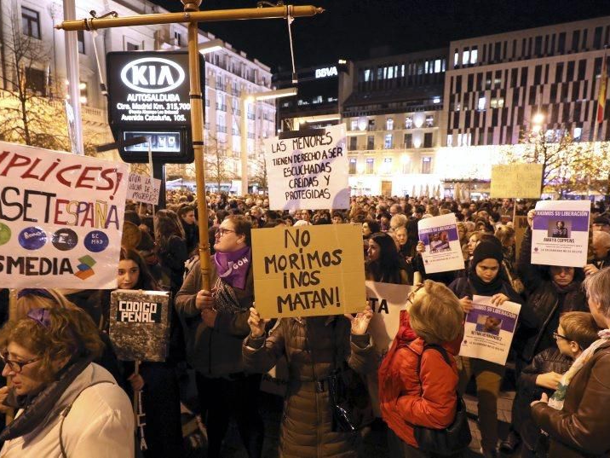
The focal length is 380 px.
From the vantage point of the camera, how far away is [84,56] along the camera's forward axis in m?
32.8

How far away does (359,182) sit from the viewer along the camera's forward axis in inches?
2393

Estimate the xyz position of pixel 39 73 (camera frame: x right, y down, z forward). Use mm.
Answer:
(-17850, -10446, 26318)

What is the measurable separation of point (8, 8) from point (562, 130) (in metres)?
53.6

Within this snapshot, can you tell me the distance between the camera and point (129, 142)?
7.33m

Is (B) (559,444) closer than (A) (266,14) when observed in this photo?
Yes

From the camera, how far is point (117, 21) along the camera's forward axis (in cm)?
272

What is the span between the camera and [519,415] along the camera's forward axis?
8.87 ft

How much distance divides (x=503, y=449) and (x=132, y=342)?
10.7 feet

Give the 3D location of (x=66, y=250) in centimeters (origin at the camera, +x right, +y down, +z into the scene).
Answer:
(-146, 13, 240)

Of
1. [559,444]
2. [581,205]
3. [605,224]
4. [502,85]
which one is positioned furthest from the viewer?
[502,85]

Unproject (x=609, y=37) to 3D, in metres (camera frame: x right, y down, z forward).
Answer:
(38.39, -24.15, 46.92)

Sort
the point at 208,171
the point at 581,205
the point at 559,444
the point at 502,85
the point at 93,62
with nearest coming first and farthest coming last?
the point at 559,444 → the point at 581,205 → the point at 93,62 → the point at 208,171 → the point at 502,85

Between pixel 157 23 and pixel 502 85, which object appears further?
pixel 502 85

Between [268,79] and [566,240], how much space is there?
69527mm

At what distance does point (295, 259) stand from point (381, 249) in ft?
6.57

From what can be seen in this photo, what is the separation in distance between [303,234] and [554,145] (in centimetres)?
4314

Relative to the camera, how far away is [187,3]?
2.80 m

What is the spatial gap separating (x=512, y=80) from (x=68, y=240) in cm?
6067

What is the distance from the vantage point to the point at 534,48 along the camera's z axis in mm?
50505

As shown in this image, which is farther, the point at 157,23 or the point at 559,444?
the point at 157,23

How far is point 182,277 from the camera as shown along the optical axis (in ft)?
18.3

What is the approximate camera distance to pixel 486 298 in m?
3.19
